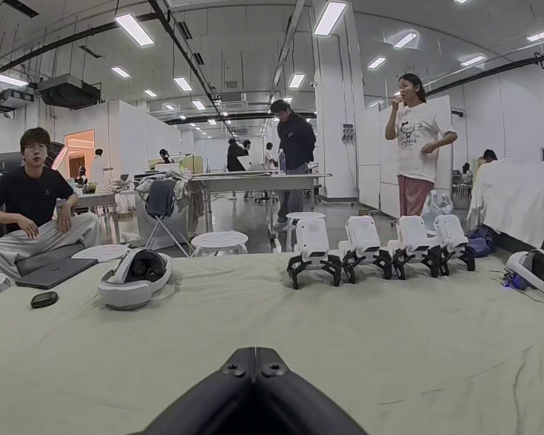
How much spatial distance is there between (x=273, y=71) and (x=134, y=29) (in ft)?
16.12

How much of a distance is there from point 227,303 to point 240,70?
27.740ft

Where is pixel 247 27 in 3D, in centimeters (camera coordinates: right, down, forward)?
(-55.6, -487.9, 582.5)

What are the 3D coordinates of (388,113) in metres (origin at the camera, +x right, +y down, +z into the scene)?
(1.896, -1.695, 3.950)

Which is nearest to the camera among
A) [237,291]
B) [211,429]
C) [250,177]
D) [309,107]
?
[211,429]

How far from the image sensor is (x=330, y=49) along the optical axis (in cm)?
562.9

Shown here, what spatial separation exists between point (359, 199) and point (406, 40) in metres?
4.96

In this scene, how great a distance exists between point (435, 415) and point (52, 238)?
190.9 centimetres

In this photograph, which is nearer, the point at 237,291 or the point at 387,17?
the point at 237,291

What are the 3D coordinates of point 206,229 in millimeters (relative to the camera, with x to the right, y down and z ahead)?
(-645, 115, 2612)

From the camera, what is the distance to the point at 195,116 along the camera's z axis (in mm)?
7690

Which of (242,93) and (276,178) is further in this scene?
(242,93)

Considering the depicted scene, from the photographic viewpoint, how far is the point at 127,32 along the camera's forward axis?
343.9cm

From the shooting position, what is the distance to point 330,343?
472mm

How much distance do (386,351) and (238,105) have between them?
8537 millimetres

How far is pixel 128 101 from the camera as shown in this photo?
6.98 m

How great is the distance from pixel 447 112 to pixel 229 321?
3.61m

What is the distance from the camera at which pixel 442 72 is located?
21.882 ft

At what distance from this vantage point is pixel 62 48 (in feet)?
15.43

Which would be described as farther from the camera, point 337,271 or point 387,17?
point 387,17

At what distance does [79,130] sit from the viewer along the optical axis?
5872 millimetres

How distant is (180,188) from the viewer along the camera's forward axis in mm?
2180

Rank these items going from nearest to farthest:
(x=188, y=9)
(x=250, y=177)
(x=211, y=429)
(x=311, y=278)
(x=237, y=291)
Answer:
(x=211, y=429)
(x=237, y=291)
(x=311, y=278)
(x=250, y=177)
(x=188, y=9)
